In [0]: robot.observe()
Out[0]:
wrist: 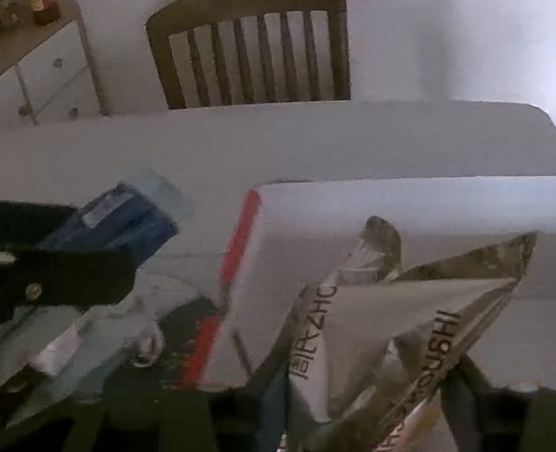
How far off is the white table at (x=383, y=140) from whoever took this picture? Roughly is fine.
It's roughly 62 cm from the lens.
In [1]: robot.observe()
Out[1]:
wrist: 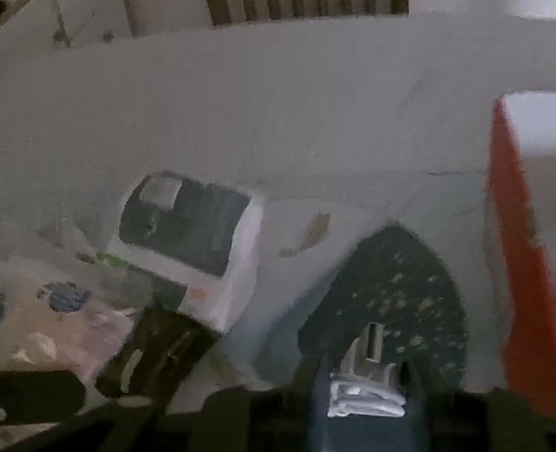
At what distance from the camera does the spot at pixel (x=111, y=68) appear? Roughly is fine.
Around 67 cm.
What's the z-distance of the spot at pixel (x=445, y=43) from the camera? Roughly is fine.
It's 58 cm away.
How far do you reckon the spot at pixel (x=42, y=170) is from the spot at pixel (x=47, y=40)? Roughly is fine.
Looks like 59 cm.
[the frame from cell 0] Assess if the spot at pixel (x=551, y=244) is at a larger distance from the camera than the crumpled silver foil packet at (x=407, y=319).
yes
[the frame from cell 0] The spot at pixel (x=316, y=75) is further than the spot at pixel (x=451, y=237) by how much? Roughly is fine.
92 cm, approximately.
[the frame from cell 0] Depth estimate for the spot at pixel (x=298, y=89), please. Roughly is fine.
Maybe 134 cm.
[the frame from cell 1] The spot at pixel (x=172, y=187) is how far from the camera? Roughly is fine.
Close to 38 cm.
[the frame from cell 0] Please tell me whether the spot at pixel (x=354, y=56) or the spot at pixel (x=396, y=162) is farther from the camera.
The spot at pixel (x=354, y=56) sits farther back.
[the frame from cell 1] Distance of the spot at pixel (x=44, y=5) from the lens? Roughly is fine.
About 98 cm from the camera.
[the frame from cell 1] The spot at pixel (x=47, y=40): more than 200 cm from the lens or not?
no
